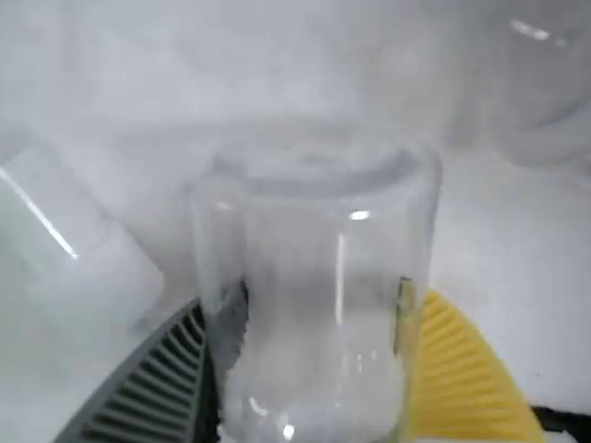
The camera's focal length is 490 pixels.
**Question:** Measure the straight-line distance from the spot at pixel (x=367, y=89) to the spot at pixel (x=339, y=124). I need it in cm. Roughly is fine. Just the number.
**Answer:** 1

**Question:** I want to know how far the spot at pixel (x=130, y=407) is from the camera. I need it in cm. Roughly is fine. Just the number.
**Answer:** 10

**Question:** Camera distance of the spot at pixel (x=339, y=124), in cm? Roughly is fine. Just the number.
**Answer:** 11

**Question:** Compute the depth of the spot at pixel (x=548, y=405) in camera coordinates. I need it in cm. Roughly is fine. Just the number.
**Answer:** 16

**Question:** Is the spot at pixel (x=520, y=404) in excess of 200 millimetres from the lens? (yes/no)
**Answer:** no

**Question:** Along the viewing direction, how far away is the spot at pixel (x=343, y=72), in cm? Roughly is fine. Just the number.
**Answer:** 10

